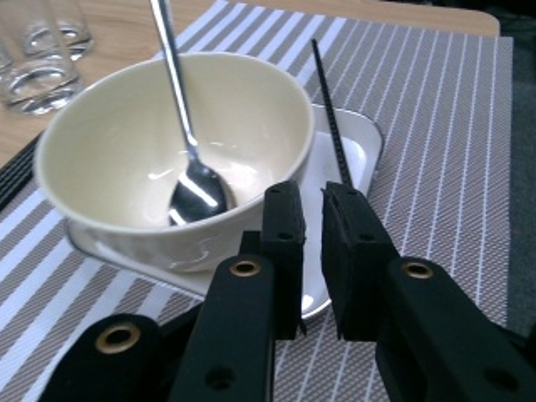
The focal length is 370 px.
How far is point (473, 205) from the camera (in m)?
0.209
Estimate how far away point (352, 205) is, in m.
0.088
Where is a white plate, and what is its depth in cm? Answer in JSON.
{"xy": [362, 154], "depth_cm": 23.5}
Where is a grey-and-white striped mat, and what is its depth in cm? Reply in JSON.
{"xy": [438, 126], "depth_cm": 25.4}
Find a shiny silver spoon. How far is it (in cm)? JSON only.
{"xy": [195, 190], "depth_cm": 18.1}
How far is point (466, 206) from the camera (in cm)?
20.8
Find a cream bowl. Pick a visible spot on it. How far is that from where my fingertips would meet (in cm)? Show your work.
Where the fingertips would meet: at (309, 222), depth ≈ 11.2 cm
Cream bowl: at (134, 158), depth ≈ 20.7 cm
Forward = object depth − fingertip depth = 20.7 − 11.2 = 9.5 cm
Right of the fingertips ≈ -9.2 cm
Down from the fingertips ≈ -3.1 cm
Total distance = √(forward² + right² + down²) = √(9.5² + (-9.2)² + (-3.1)²) = 13.6 cm
